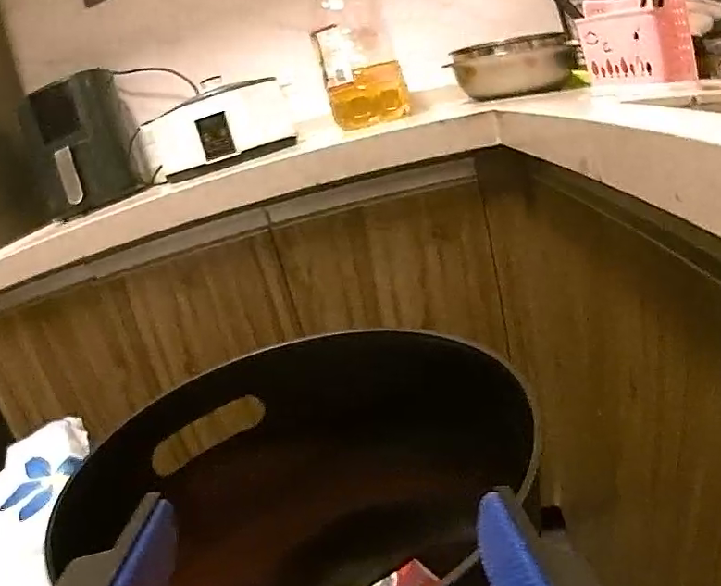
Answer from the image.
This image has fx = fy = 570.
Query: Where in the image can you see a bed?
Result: No bed in this image
